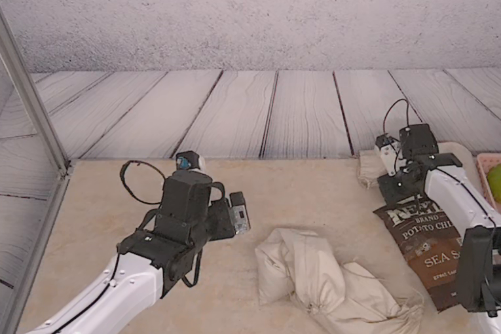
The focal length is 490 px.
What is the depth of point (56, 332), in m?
0.479
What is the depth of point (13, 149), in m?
1.067
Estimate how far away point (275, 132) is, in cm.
121.6
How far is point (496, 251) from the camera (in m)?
0.749
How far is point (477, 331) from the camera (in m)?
0.725
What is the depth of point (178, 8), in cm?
97.7
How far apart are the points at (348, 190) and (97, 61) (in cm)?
63.7
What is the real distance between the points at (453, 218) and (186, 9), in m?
0.642
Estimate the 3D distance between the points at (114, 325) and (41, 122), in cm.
78.7
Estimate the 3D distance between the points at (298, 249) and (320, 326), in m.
0.151
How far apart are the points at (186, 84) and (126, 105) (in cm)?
15.5
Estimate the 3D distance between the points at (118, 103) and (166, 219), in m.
0.582
